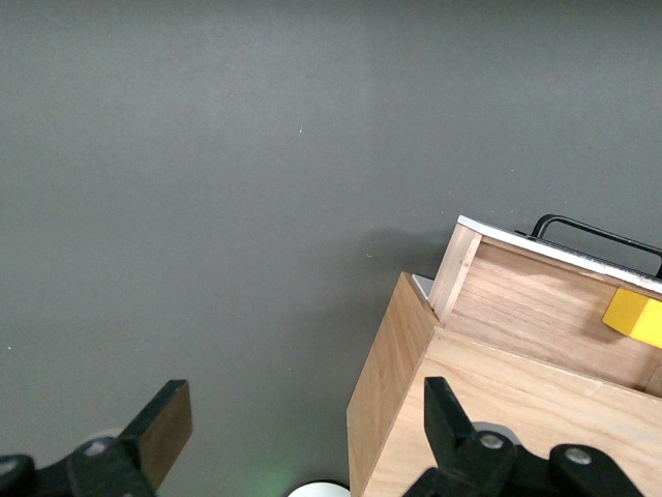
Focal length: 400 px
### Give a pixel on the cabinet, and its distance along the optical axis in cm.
393,393, 46.2 centimeters

